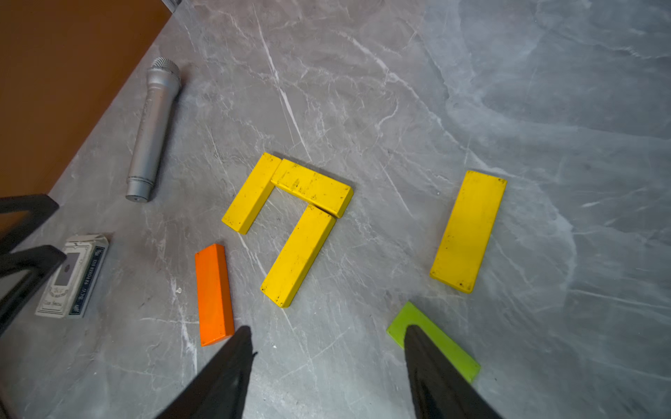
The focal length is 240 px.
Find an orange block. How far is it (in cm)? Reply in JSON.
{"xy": [215, 310], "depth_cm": 23.1}
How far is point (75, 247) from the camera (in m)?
0.324
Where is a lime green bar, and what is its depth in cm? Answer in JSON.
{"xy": [411, 316], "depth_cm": 17.8}
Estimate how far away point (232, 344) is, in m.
0.082
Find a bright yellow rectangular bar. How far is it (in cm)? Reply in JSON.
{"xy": [252, 195], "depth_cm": 26.4}
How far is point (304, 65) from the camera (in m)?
0.338
